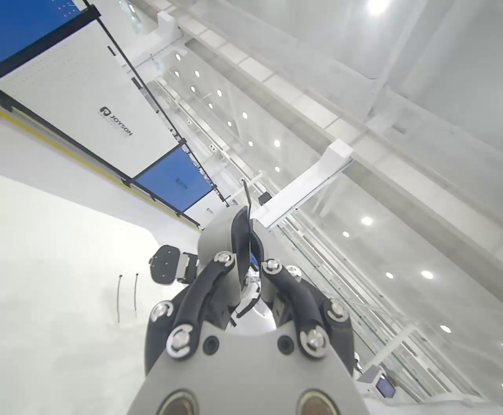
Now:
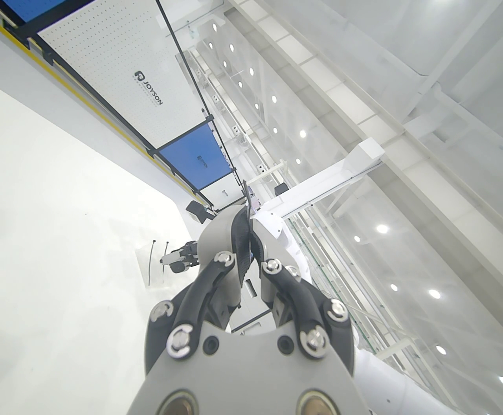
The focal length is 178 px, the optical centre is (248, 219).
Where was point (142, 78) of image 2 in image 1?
[108, 112]
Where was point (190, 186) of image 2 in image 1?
[173, 209]
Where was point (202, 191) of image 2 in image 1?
[185, 212]
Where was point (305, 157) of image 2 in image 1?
[284, 164]
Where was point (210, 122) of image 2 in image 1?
[183, 145]
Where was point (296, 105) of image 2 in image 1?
[265, 119]
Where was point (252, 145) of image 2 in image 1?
[231, 161]
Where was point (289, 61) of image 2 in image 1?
[252, 80]
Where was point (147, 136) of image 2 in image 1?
[121, 167]
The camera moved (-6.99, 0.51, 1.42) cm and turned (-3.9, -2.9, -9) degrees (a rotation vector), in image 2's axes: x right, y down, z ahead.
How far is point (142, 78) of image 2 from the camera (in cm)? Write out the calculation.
In image 1: (108, 112)
Lens distortion: small
Without the rotation = (108, 112) rotated by (3.9, 2.9, 9) degrees = (135, 79)
Shift in x = 135 - 142 = -7 px, too small to triangulate
Estimated depth ~ 169.3 cm
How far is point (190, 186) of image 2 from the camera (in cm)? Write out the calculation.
In image 1: (173, 209)
Lens distortion: small
Without the rotation = (173, 209) rotated by (3.9, 2.9, 9) degrees = (186, 186)
Shift in x = 186 - 190 = -4 px, too small to triangulate
Estimated depth ~ 331.6 cm
